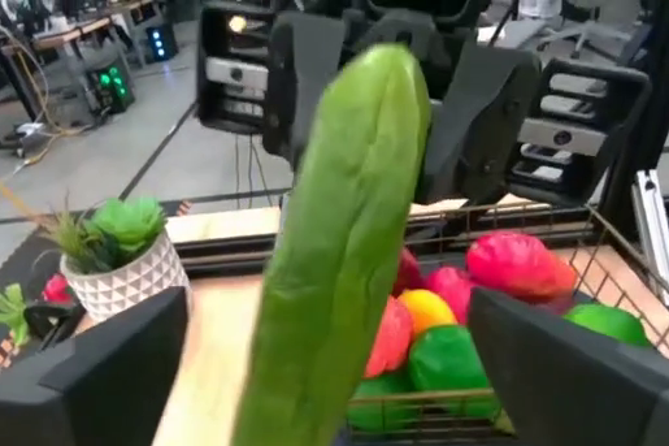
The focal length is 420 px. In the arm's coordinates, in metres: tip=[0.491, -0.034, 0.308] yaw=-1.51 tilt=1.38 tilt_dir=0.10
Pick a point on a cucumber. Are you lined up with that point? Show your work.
Cucumber: pixel (330, 271)
Spot straight below the gripper: (325, 311)
Error right in the picture: about 0.003 m
Error up in the picture: about 0.000 m
Picture right, in the arm's axes = (cos(yaw), sin(yaw)) = (cos(-1.51), sin(-1.51)) = (0.061, -0.998)
Picture up, in the arm's axes = (-sin(yaw), cos(yaw)) = (0.998, 0.061)
Move = error right * picture right + error up * picture up = 0.003 * (0.061, -0.998) + 0.000 * (0.998, 0.061) = (0.000, -0.003) m
Goal = tip + move = (0.491, -0.034) + (0.000, -0.003) = (0.491, -0.037) m
Length of the move = sqrt(0.000^2 + (-0.003)^2) = 0.003 m
Lined up (within 0.02 m)? 0.003 < 0.02, so yes
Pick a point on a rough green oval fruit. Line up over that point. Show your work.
Rough green oval fruit: pixel (377, 416)
Spot straight below the gripper: (325, 311)
Error right in the picture: about 0.024 m
Error up in the picture: about 0.128 m (measured in the arm's xy plane; from this camera angle, the point appears below the landing spot)
Picture right, in the arm's axes = (cos(yaw), sin(yaw)) = (cos(-1.51), sin(-1.51)) = (0.061, -0.998)
Picture up, in the arm's axes = (-sin(yaw), cos(yaw)) = (0.998, 0.061)
Move = error right * picture right + error up * picture up = 0.024 * (0.061, -0.998) + 0.128 * (0.998, 0.061) = (0.129, -0.016) m
Goal = tip + move = (0.491, -0.034) + (0.129, -0.016) = (0.620, -0.050) m
Length of the move = sqrt(0.129^2 + (-0.016)^2) = 0.130 m
Lined up before moving (within 0.02 m)? 0.130 >= 0.02, so no
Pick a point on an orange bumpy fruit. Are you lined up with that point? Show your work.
Orange bumpy fruit: pixel (429, 307)
Spot straight below the gripper: (325, 311)
Error right in the picture: about 0.084 m
Error up in the picture: about 0.200 m
Picture right, in the arm's axes = (cos(yaw), sin(yaw)) = (cos(-1.51), sin(-1.51)) = (0.061, -0.998)
Picture up, in the arm's axes = (-sin(yaw), cos(yaw)) = (0.998, 0.061)
Move = error right * picture right + error up * picture up = 0.084 * (0.061, -0.998) + 0.200 * (0.998, 0.061) = (0.205, -0.072) m
Goal = tip + move = (0.491, -0.034) + (0.205, -0.072) = (0.696, -0.106) m
Length of the move = sqrt(0.205^2 + (-0.072)^2) = 0.217 m
Lined up (within 0.02 m)? 0.217 >= 0.02, so no
